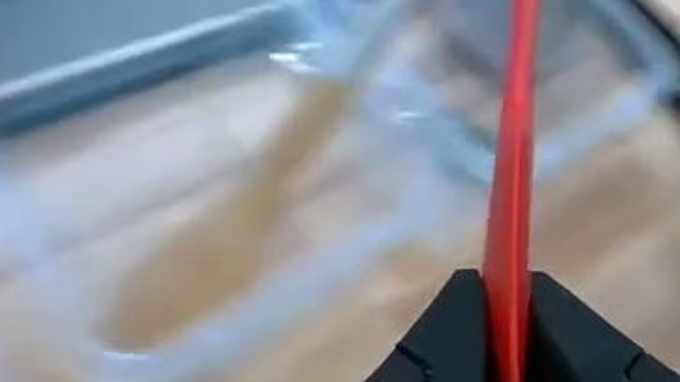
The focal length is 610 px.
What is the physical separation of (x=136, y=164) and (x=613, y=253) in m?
0.379

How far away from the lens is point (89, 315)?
0.403 meters

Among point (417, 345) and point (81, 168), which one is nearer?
point (417, 345)

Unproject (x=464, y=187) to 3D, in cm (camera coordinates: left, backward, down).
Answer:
(-10.3, -49.5, -0.3)

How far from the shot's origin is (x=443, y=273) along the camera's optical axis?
1.486 feet

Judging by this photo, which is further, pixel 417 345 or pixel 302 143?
pixel 302 143

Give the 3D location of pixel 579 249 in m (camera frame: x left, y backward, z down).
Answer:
(-0.198, -0.482, 0.048)

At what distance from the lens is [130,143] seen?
46.6 cm

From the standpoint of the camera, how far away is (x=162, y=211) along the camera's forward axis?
17.46 inches

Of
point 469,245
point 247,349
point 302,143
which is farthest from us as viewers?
point 469,245

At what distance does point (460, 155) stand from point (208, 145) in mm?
200

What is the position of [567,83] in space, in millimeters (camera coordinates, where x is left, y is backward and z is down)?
(-224, -577, -106)

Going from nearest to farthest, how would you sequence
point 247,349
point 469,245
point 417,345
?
point 417,345, point 247,349, point 469,245

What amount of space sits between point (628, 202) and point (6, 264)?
47.5cm

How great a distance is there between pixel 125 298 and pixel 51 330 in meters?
0.043

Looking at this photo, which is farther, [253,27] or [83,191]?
[253,27]

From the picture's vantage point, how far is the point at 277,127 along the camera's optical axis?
49.4cm

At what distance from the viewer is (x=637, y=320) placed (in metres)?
0.456

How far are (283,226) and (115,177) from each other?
0.389 feet

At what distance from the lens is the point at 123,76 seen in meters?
0.481

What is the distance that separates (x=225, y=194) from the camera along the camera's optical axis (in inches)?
18.02

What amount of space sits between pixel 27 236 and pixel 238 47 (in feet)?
0.681

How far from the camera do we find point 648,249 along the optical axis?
493mm
